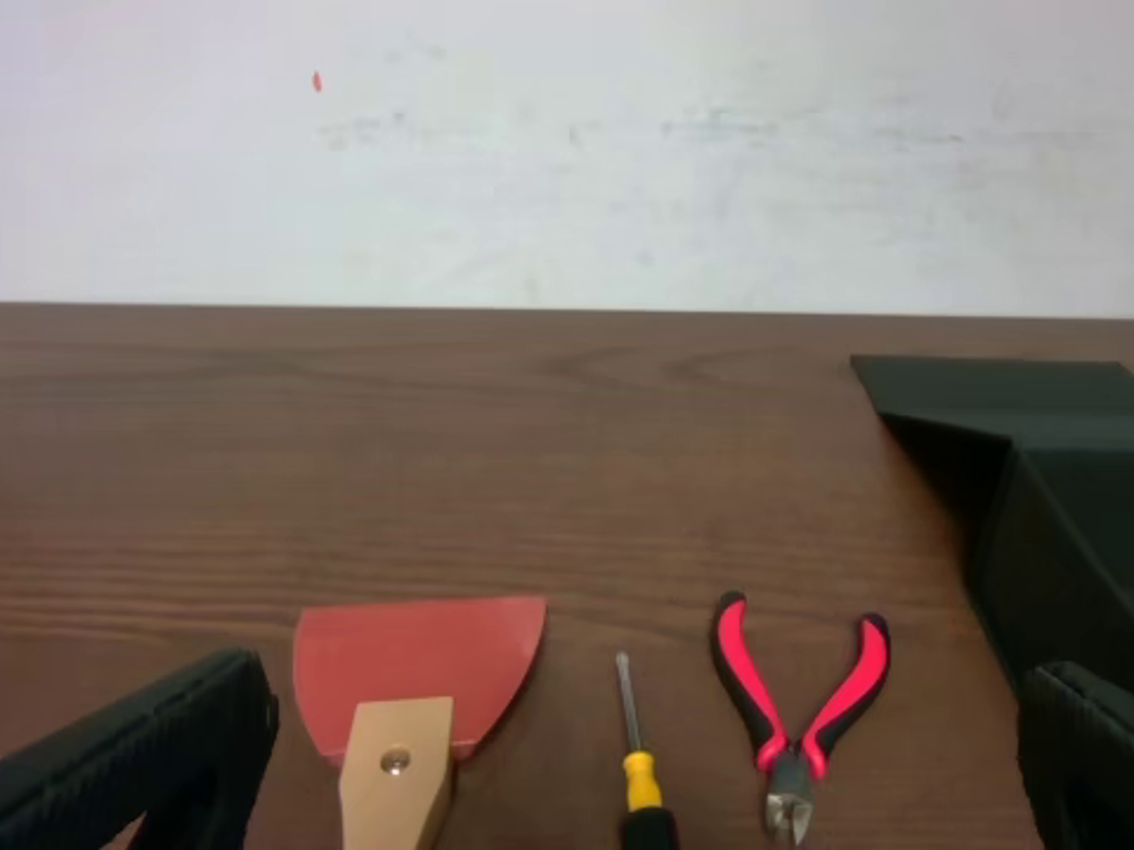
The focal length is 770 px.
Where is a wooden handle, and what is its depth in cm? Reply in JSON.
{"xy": [395, 768], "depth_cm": 25.5}
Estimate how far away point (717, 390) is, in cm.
51.9
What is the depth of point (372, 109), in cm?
59.0
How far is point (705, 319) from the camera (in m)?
0.621
